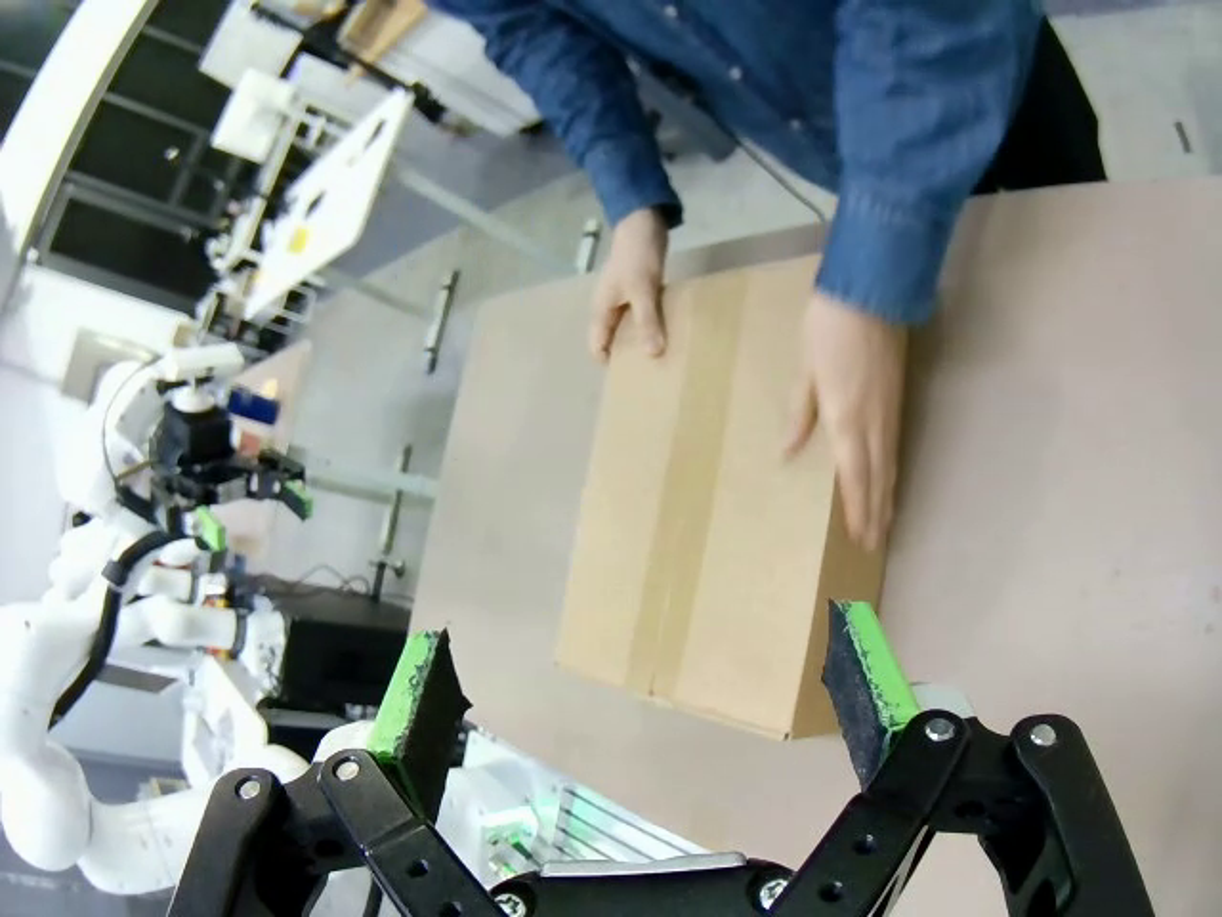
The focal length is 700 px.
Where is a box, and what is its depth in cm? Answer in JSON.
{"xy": [715, 553], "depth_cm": 50.8}
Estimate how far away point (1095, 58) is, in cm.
120.5
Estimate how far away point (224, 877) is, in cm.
7.4
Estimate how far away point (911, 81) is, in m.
0.341
